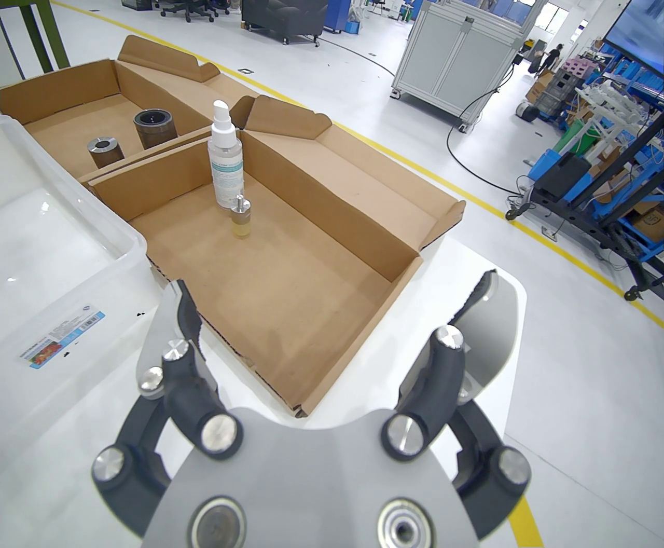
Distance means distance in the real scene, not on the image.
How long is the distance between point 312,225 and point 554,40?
6.22 metres

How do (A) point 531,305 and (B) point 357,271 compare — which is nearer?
(B) point 357,271

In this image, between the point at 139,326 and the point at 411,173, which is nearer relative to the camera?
the point at 139,326

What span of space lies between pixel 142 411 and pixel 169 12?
184.96 inches

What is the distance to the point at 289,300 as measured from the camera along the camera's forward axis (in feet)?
1.00

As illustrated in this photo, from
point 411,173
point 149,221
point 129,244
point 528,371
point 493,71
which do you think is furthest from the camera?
point 493,71

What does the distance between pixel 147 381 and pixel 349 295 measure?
26.5cm

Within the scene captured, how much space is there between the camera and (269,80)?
6.992 ft

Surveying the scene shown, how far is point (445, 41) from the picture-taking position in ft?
6.96

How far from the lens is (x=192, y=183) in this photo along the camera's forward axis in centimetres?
36.2

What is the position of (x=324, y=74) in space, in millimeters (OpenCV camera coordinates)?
(-1, -1991, 2522)

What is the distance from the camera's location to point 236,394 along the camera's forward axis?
23.9 cm

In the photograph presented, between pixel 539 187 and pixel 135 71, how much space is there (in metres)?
2.11

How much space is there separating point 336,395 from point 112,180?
348 mm

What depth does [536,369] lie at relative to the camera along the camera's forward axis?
102.4cm

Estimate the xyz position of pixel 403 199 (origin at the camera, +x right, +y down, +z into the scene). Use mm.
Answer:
(150, -124, 470)

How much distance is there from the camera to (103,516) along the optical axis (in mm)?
171

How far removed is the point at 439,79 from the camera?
85.18 inches

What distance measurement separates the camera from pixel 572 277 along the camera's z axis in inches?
56.72

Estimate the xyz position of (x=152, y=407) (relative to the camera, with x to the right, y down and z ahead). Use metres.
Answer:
(-0.054, 0.045, 0.075)

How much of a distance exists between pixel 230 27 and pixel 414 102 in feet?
8.09

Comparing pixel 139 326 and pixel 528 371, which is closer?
pixel 139 326

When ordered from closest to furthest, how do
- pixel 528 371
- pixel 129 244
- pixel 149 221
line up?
pixel 129 244
pixel 149 221
pixel 528 371
